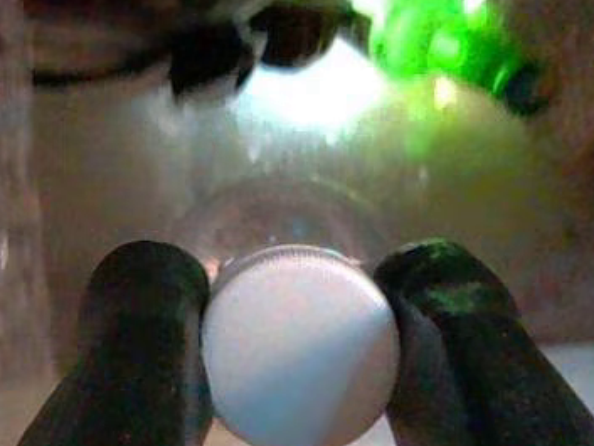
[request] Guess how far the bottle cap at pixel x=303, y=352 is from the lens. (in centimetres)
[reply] Around 9cm
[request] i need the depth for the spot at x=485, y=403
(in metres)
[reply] Around 0.07m
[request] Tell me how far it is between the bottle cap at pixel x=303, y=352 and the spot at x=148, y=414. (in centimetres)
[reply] Around 3cm
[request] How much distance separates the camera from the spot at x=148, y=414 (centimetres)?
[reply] Around 6cm
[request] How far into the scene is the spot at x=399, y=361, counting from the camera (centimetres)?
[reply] Around 9cm
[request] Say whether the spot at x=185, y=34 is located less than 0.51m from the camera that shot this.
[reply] Yes
